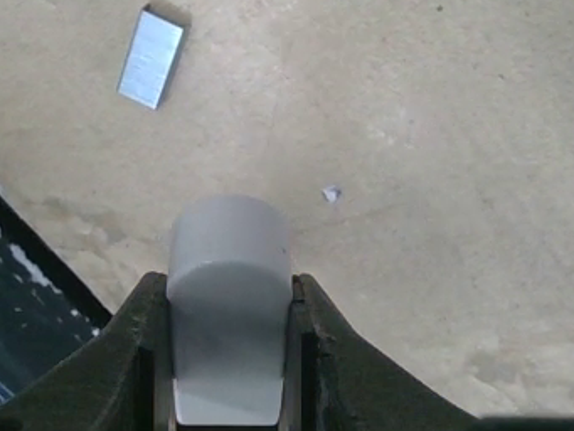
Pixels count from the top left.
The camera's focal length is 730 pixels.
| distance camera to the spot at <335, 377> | 91 millimeters |
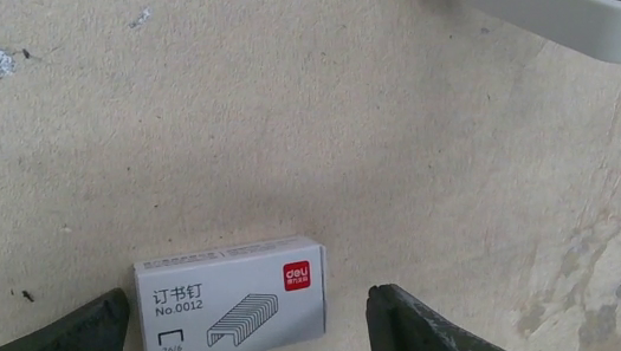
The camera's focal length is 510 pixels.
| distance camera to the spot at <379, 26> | 167 millimeters |
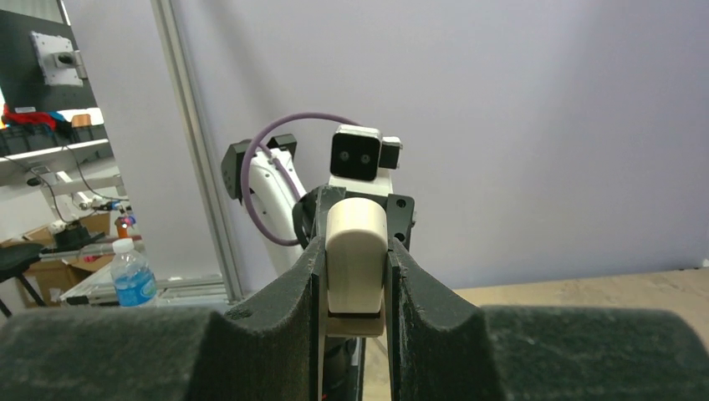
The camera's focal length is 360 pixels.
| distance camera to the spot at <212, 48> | 689 millimeters |
